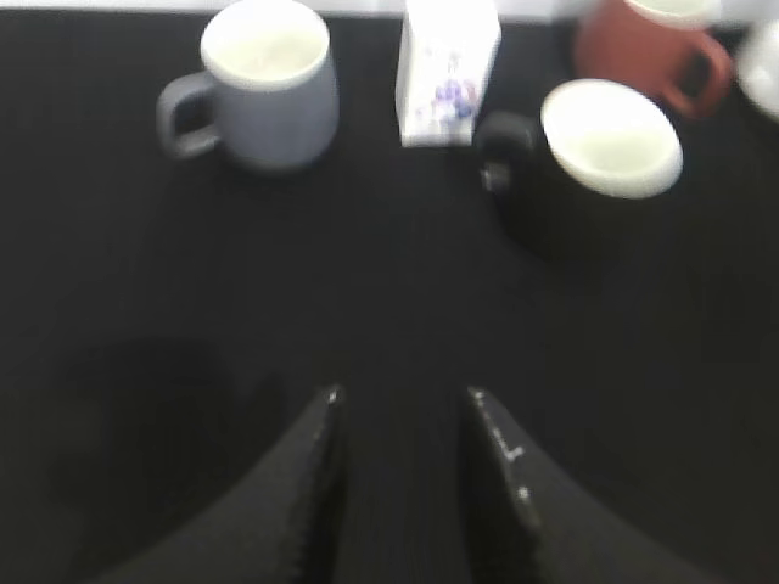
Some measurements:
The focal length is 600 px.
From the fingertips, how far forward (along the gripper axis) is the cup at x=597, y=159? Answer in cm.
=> about 26.5 centimeters
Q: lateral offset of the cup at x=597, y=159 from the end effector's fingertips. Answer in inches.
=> 4.8 inches to the right
